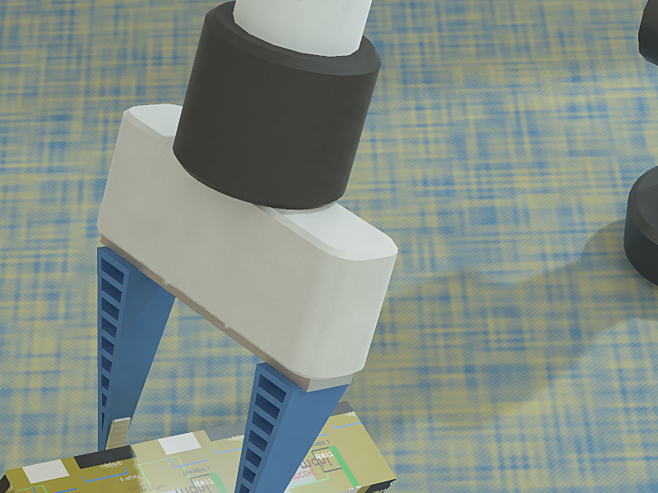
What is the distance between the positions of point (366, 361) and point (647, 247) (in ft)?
0.510

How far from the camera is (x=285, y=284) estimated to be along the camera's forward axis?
30.68 inches

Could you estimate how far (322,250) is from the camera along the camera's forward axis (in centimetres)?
76.6

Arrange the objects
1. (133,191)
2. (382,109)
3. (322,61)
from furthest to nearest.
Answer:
(382,109) > (133,191) > (322,61)

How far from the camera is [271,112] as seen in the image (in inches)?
30.18

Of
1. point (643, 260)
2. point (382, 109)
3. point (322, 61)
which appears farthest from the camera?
point (382, 109)

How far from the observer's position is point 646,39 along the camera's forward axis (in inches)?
43.34

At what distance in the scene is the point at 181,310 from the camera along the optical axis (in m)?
1.177

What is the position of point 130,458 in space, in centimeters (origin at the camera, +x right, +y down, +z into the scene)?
(-7.1, 7.6, 82.4)

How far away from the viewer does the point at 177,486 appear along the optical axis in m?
0.826

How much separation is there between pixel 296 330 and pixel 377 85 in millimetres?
543

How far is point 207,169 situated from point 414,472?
1.153 feet

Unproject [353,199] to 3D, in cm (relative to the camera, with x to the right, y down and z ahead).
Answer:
(1.3, -2.5, 123.6)

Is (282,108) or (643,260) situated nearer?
(282,108)

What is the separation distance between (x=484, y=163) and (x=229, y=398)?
8.58 inches

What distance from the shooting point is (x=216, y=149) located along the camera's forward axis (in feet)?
2.549

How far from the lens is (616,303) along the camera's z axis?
3.861 ft

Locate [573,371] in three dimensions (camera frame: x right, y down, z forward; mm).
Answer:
(121, 62, 1142)

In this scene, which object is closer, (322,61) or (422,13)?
(322,61)

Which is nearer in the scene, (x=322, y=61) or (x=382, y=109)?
(x=322, y=61)

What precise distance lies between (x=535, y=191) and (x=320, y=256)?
1.601 feet

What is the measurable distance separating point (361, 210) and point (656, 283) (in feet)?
0.534

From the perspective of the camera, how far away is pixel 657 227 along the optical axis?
3.828 ft
